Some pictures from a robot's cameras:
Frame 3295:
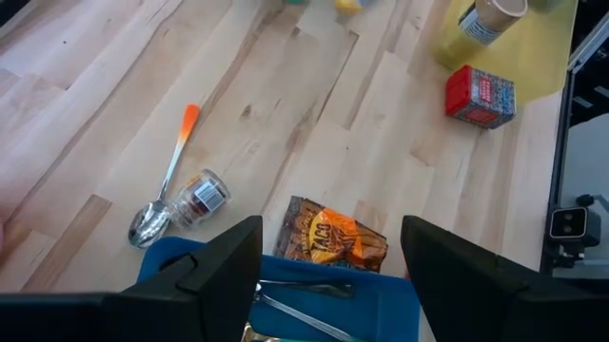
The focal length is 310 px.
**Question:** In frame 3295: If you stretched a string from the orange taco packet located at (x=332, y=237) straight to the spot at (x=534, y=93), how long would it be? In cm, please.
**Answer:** around 37.2 cm

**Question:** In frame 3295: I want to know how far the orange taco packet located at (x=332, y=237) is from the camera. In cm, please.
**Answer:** around 34.6 cm

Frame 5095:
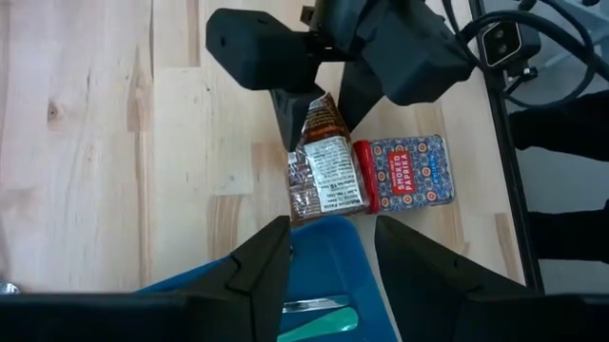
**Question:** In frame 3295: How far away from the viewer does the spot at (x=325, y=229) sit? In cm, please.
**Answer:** around 35.0 cm

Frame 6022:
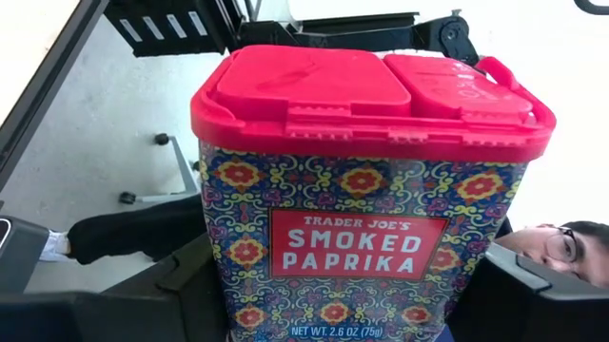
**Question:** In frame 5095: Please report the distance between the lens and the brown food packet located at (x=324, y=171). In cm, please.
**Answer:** around 26.6 cm

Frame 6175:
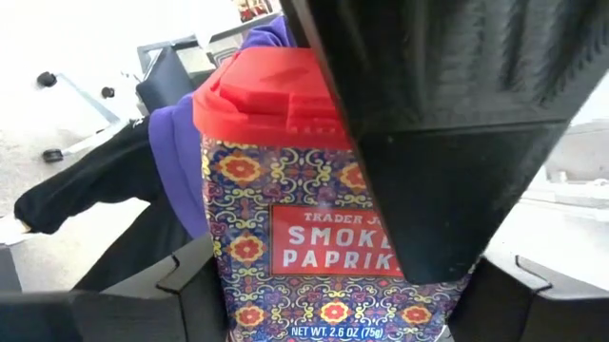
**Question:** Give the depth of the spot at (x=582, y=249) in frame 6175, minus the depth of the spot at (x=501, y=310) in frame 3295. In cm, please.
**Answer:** 201.8 cm

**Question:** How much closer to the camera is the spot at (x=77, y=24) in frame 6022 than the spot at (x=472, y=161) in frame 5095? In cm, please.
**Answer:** 6.1 cm

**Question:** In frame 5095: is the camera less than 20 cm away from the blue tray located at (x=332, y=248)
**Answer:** no

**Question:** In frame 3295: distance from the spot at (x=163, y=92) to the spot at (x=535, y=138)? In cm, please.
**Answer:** around 55.0 cm

